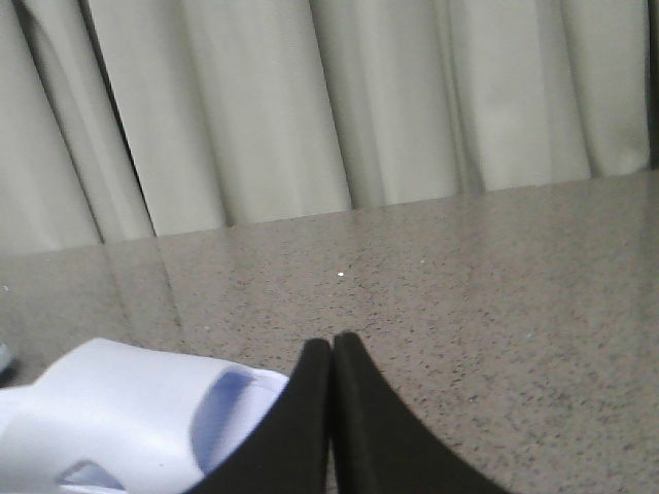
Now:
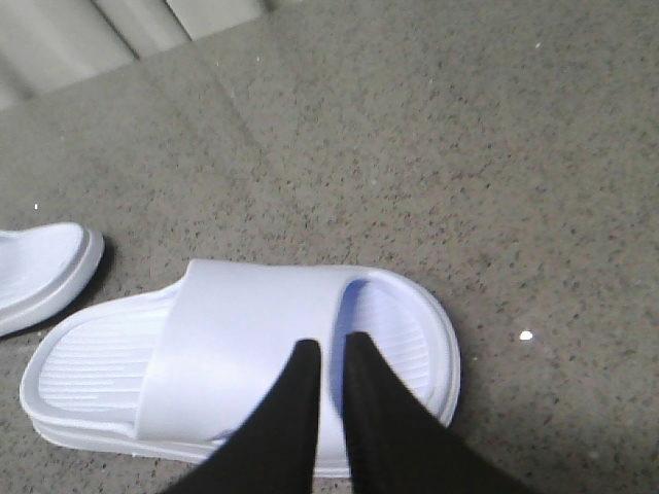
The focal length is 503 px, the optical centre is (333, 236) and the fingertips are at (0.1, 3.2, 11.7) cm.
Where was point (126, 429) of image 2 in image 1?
out of view
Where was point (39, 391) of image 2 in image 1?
out of view
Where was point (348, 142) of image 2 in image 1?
[267, 306]
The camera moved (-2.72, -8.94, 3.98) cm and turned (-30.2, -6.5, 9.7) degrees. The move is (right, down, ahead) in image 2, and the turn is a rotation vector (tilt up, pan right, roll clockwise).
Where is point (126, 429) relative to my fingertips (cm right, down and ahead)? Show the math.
Same point in image 1: out of view, so can't triangulate
Depth by eye ≈ 23.3 cm
Right of the camera = (x - centre x) × depth / focal length = (126 - 333) × 23.3 / 503 = -9.6 cm
Down from the camera = (y - centre y) × depth / focal length = (429 - 236) × 23.3 / 503 = 8.9 cm
From the fingertips = (right, down, depth) - fingertips = (-9.6, 8.9, 23.3) - (0.1, 3.2, 11.7) = (-9.7, 5.7, 11.6) cm
Would the fingertips close on that exact spot? no
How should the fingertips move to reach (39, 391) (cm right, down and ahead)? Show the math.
Same point in image 1: out of view, so can't triangulate
Depth by eye ≈ 27.8 cm
Right of the camera ≈ -16.1 cm
Down from the camera ≈ 8.5 cm
From the fingertips = (right, down, depth) - fingertips = (-16.1, 8.5, 27.8) - (0.1, 3.2, 11.7) = (-16.2, 5.3, 16.1) cm
Would the fingertips close on that exact spot? no
